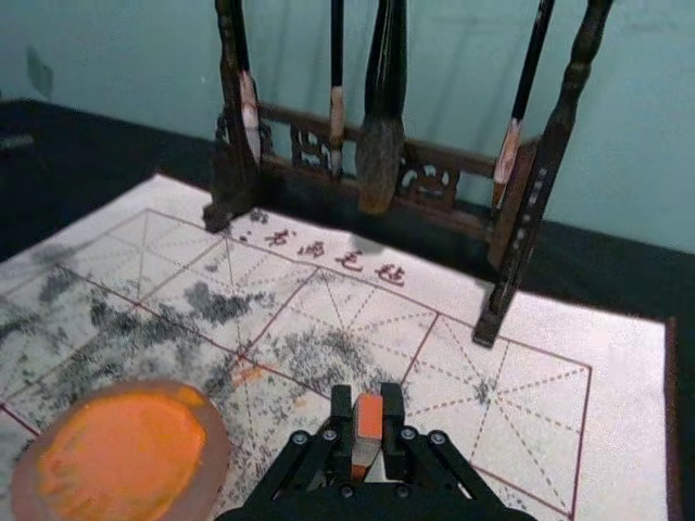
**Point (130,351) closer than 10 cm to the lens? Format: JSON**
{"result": false}

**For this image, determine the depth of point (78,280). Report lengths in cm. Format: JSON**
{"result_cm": 33.9}

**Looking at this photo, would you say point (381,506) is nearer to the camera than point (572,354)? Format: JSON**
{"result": true}

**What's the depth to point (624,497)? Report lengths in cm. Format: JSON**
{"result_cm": 20.8}

